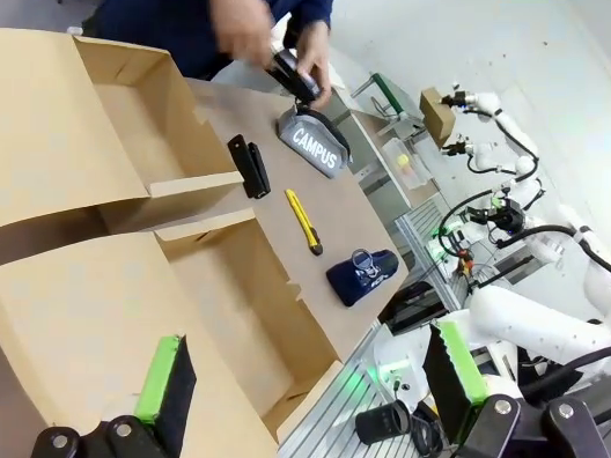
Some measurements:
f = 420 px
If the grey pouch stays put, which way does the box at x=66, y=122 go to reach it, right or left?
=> right
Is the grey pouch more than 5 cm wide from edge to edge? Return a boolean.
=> true
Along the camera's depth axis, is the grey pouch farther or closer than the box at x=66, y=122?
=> farther
